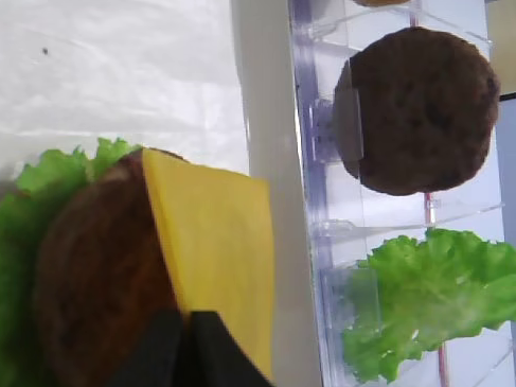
### Test: the patty seen at <427, 87> width greater than 6 cm? (yes/no)
Yes

### Depth estimate for the patty seen at <427, 87>, please. No need to be exact.
27 cm

